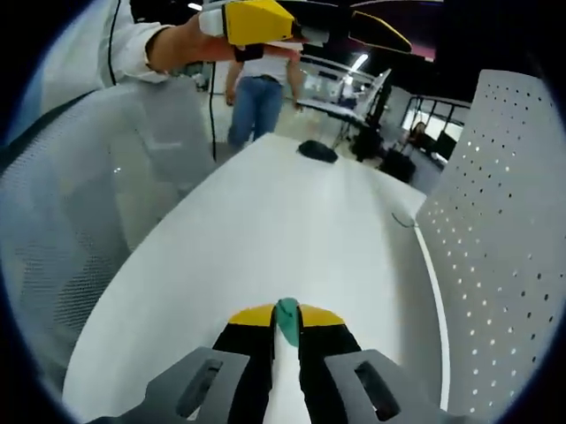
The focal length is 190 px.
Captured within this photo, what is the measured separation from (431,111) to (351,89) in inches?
91.20

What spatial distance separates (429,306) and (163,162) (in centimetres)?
42.0

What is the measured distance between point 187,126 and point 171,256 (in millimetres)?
194

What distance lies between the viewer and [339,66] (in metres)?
4.120

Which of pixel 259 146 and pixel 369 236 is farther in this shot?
pixel 259 146

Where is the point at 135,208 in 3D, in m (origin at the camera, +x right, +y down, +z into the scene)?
(-0.195, -0.013, 0.184)

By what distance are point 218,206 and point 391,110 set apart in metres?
5.240

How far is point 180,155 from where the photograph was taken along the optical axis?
23.6cm

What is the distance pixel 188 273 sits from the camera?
0.155 m

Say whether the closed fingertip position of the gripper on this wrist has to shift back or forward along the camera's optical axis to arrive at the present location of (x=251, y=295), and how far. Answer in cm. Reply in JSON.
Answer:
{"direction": "forward", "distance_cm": 2.9}

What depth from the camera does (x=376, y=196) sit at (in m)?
0.368

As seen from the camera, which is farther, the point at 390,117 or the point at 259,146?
the point at 390,117

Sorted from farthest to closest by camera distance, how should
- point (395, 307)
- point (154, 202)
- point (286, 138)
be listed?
point (286, 138) > point (154, 202) > point (395, 307)

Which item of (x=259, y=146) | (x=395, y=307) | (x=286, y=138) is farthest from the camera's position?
(x=286, y=138)

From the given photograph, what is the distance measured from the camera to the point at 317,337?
0.231ft

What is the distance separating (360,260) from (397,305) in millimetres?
77

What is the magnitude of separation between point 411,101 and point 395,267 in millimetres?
5833

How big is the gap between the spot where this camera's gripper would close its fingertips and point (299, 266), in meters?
0.067

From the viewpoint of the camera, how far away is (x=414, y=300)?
0.184 metres

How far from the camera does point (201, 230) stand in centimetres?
19.6

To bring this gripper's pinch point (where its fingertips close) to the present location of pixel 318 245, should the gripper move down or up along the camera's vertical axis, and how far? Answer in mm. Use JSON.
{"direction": "up", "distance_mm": 23}

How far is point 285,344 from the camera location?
0.424 feet

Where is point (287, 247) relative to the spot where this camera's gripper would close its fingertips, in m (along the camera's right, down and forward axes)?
(-0.010, -0.022, 0.082)

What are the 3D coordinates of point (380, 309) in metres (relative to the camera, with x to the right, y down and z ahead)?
(0.104, 0.101, 0.170)

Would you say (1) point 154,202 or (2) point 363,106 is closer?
(1) point 154,202

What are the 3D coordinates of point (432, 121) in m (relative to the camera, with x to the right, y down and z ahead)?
(3.649, -2.424, 3.117)

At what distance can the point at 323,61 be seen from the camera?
13.480 ft
